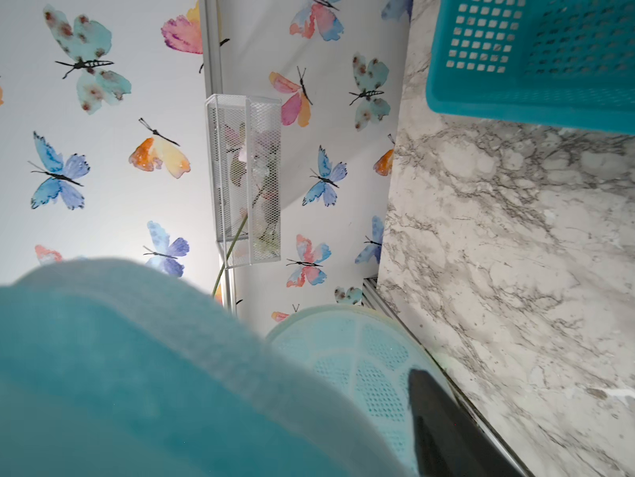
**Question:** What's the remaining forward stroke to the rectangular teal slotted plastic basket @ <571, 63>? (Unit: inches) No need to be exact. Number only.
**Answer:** 10

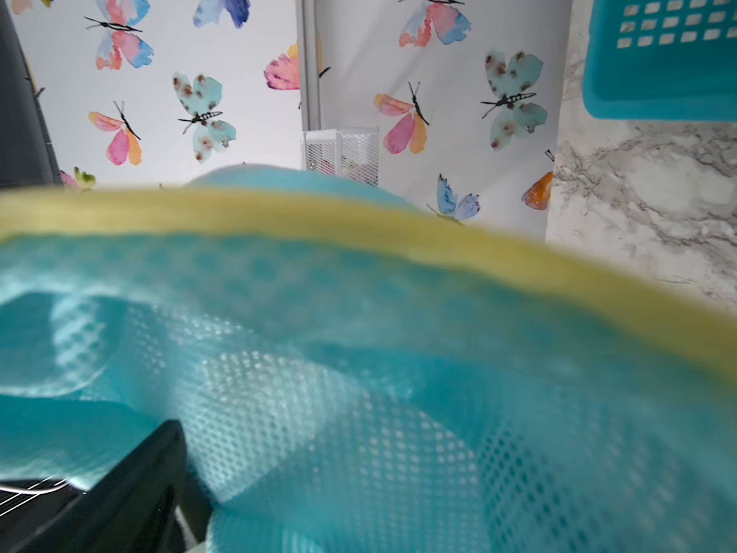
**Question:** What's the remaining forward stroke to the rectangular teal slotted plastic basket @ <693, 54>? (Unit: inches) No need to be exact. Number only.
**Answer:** 9

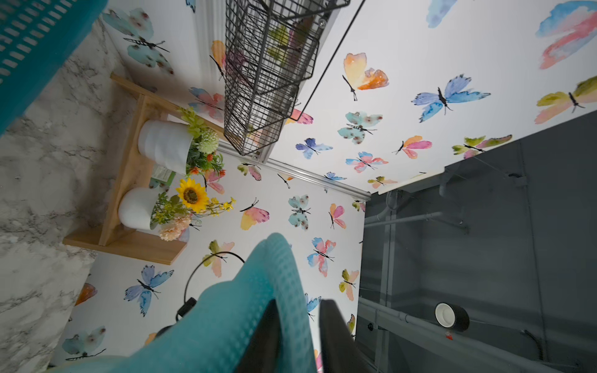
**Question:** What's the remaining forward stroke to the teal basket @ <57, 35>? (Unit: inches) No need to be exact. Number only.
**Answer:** 9

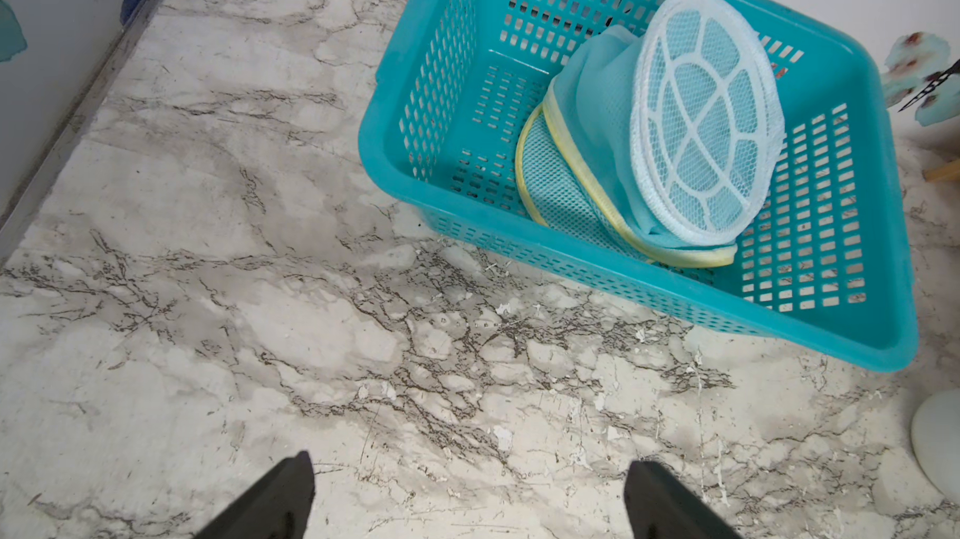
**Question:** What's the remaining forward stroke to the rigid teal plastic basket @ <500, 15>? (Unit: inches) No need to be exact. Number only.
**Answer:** 13

